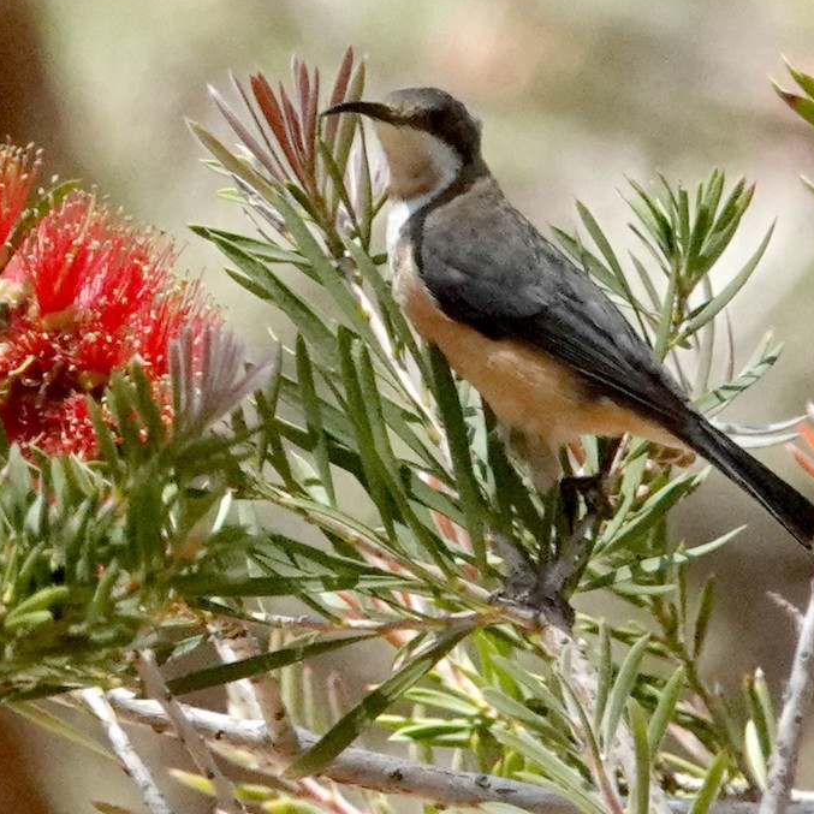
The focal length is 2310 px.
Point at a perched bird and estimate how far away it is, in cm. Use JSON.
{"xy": [530, 309], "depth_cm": 51.2}
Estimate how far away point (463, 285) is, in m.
0.507
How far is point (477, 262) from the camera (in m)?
0.514
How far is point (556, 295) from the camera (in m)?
0.518
